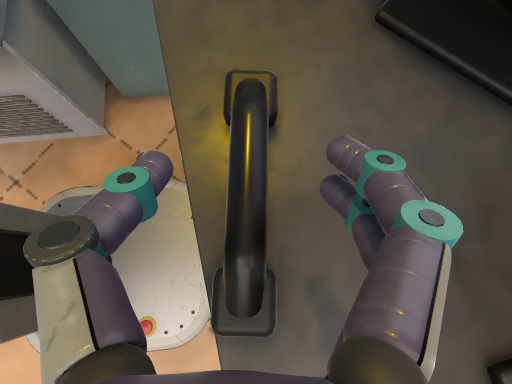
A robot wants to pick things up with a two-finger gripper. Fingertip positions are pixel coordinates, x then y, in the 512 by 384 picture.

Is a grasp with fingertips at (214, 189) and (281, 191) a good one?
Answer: Yes

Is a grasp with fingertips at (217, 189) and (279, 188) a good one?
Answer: Yes

